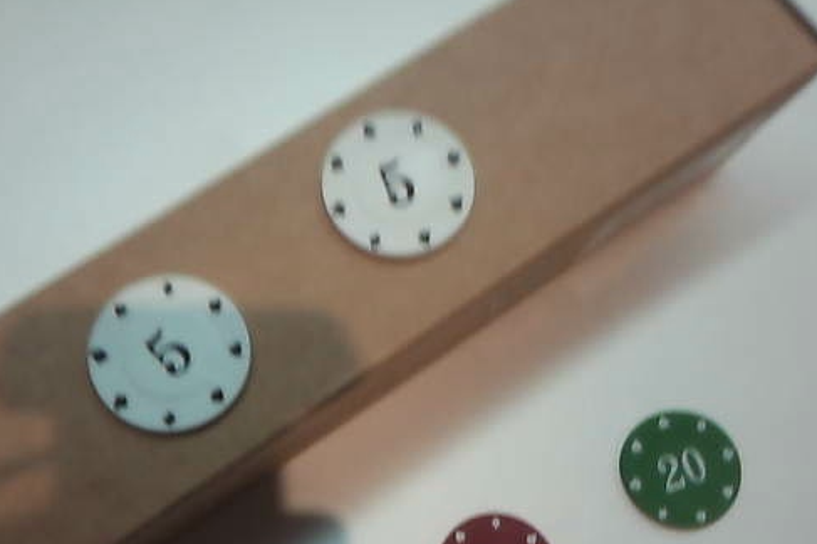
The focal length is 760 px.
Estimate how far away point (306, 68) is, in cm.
27.1
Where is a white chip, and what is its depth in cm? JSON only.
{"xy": [170, 341], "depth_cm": 18.3}
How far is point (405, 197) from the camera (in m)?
0.190
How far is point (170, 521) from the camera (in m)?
0.195
